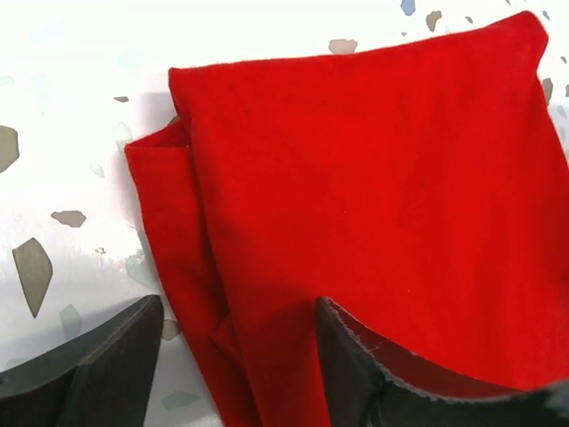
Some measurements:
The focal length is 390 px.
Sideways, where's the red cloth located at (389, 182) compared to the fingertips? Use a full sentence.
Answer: The left-right offset of the red cloth with respect to the end effector is 2.8 inches to the right.
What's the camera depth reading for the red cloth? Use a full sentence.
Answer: Measured from the camera, the red cloth is 7.1 inches away.
